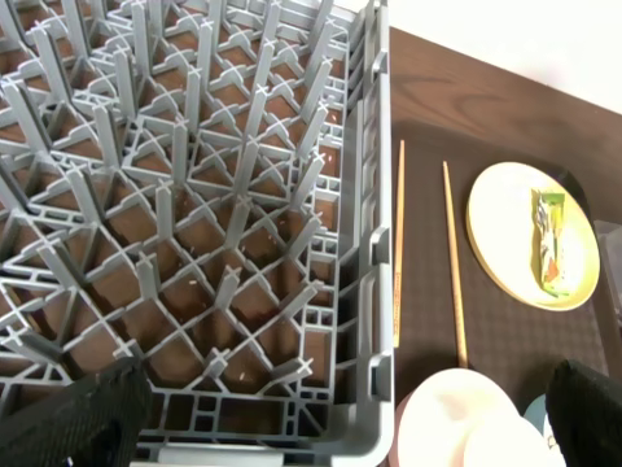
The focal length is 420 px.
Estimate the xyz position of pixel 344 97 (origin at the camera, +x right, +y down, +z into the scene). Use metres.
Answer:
(0.037, -0.151, 0.467)

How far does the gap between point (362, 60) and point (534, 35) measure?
0.29 m

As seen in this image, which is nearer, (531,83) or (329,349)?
(329,349)

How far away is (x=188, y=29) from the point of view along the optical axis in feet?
1.47

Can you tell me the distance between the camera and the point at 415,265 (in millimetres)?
425

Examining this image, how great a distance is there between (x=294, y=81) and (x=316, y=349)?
27.9cm

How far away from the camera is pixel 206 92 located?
0.42 metres

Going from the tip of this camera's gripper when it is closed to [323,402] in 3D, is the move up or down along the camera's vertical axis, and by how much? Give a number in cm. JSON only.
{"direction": "down", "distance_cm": 10.0}

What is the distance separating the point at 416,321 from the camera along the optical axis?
1.314 ft

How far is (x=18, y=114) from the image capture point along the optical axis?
0.31m

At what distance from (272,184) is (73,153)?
6.62 inches

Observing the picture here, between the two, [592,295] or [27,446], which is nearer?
[27,446]

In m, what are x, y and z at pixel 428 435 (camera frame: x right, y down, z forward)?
(0.100, 0.172, 0.351)

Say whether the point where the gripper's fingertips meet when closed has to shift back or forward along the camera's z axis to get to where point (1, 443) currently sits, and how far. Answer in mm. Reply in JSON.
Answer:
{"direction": "back", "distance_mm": 30}

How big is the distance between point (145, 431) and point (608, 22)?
2.278 ft

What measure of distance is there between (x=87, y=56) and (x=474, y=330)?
45.1cm

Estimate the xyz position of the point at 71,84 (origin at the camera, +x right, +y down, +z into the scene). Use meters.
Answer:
(-0.210, -0.131, 0.385)

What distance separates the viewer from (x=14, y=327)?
11.92 inches

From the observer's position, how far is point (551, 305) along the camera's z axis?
44.5cm

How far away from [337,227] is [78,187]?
214 mm

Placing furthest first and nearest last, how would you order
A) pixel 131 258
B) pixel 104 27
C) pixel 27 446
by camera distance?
pixel 104 27
pixel 131 258
pixel 27 446

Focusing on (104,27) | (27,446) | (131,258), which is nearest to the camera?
(27,446)

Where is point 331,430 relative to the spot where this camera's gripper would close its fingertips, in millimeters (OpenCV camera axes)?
(9, 116, 224)

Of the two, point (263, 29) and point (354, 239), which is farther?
point (263, 29)

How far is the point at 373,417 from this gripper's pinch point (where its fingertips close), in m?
0.20

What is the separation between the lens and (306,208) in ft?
1.32

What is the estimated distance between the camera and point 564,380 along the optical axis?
0.09 metres
